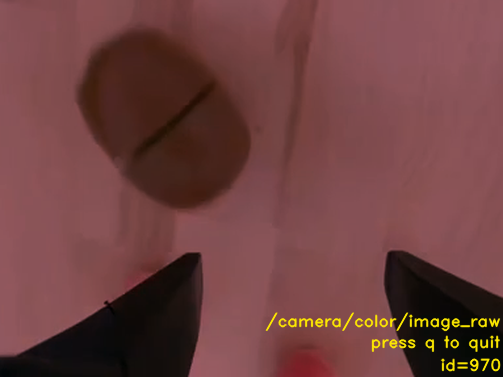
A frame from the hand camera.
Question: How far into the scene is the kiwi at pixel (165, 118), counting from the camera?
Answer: 14 centimetres.

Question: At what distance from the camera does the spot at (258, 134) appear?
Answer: 18 centimetres.

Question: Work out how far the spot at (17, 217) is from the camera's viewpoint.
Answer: 20 centimetres.

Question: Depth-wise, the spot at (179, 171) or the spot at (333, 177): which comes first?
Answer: The spot at (179, 171).

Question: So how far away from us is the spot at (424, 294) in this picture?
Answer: 8 centimetres.

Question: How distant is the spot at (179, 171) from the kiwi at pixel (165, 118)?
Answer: 2 centimetres.

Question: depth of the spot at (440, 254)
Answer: 19 centimetres.

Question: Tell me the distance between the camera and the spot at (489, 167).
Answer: 18 centimetres.

